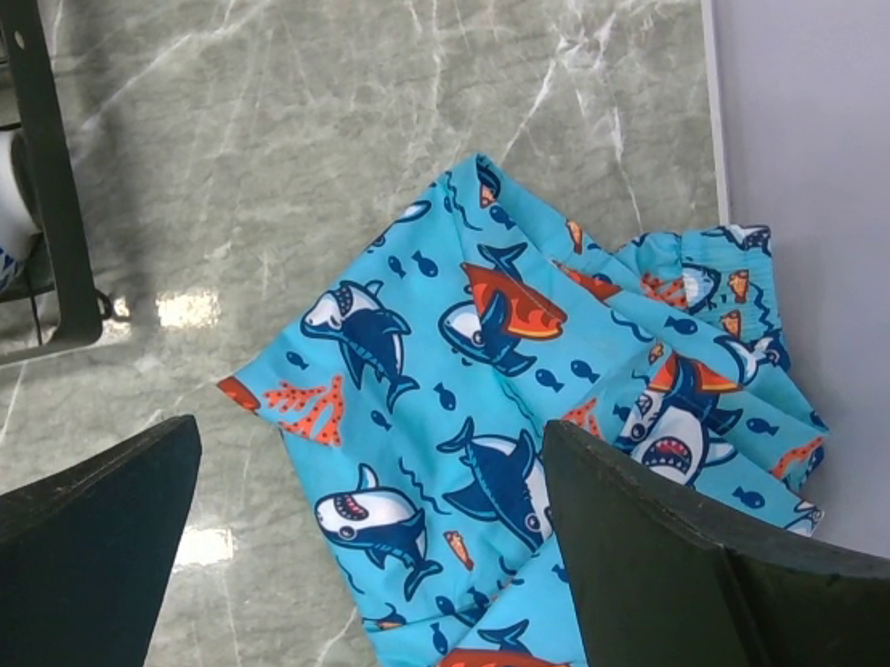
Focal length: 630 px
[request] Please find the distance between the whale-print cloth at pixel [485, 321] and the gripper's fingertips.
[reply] 199 mm
